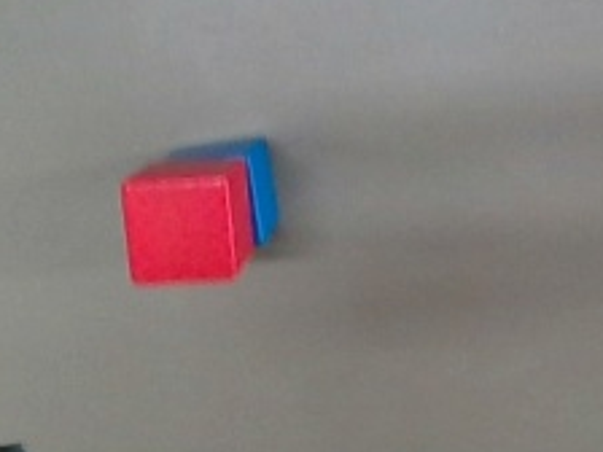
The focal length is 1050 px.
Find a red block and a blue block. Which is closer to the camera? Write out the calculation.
Red block: at (181, 205), depth ~ 46.7 cm
Blue block: at (254, 152), depth ~ 53.9 cm
Depths: 46.7 < 53.9
Closer: red block
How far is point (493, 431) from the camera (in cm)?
58.0
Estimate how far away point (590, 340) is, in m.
0.57
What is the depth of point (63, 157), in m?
0.56
